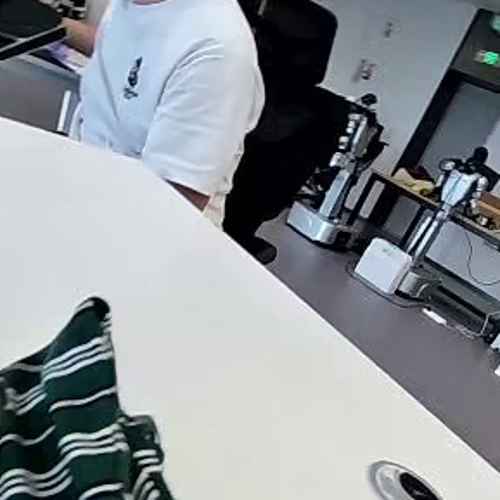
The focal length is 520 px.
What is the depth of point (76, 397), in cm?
26.6
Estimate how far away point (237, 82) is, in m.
0.936
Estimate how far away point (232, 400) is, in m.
0.357
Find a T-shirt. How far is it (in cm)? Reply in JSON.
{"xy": [172, 80], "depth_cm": 93.1}
